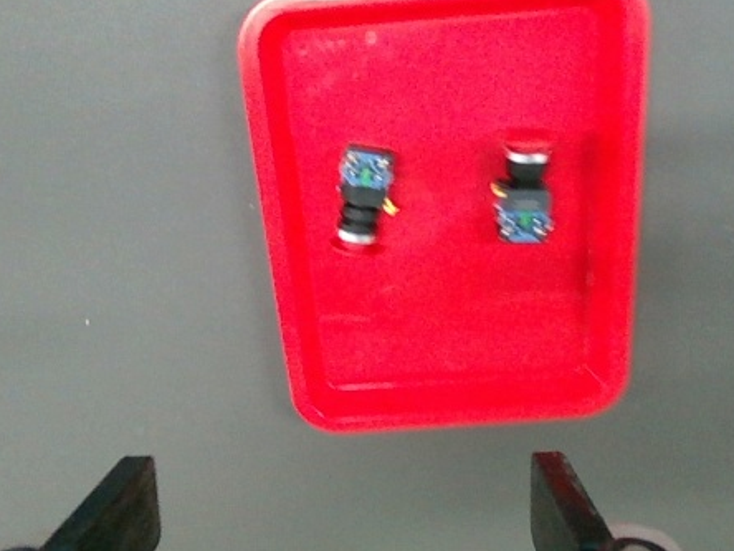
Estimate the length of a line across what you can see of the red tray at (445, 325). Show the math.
Actual size ≈ 26.7 cm
Edges: (262, 217), (638, 187)
Apparent size = √((638 - 262)² + (217 - 187)²) = 377 px
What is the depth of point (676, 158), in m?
0.465
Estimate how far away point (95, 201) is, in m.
0.478
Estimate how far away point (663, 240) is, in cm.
48.7
